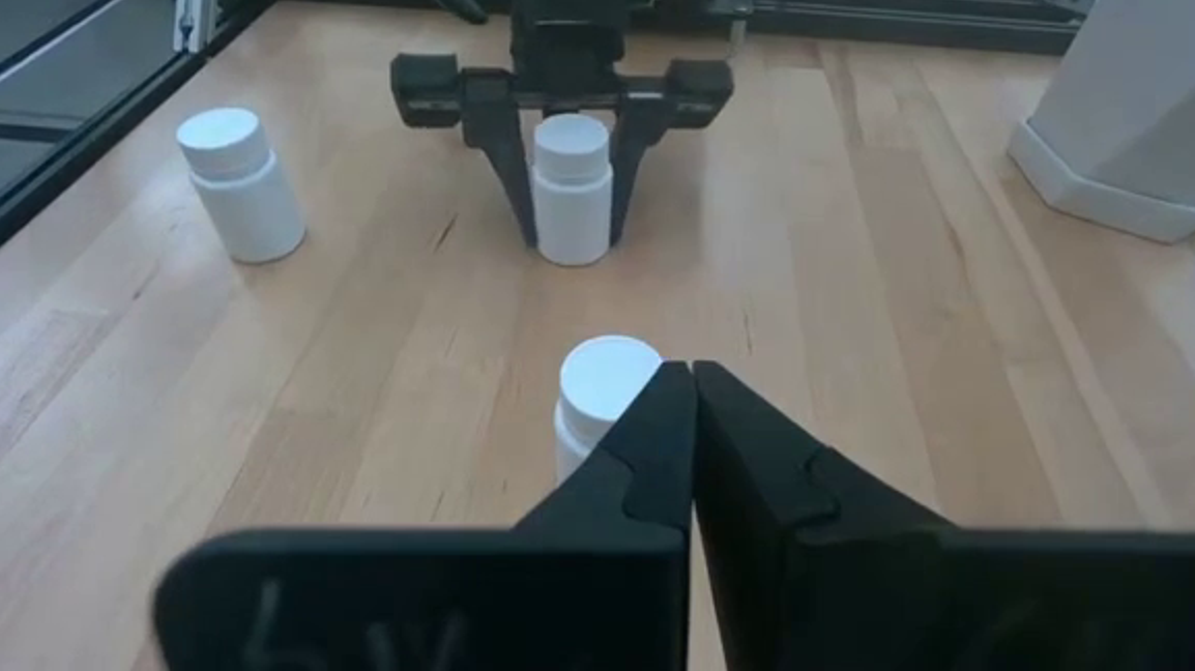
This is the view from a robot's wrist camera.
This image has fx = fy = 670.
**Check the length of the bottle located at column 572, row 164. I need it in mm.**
76 millimeters

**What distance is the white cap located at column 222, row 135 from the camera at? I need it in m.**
0.309 meters

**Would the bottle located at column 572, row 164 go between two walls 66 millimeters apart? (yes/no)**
yes

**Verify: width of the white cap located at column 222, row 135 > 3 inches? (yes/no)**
no

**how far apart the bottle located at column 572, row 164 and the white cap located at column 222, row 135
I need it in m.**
0.162 meters

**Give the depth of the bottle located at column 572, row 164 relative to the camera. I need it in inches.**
12.5 inches

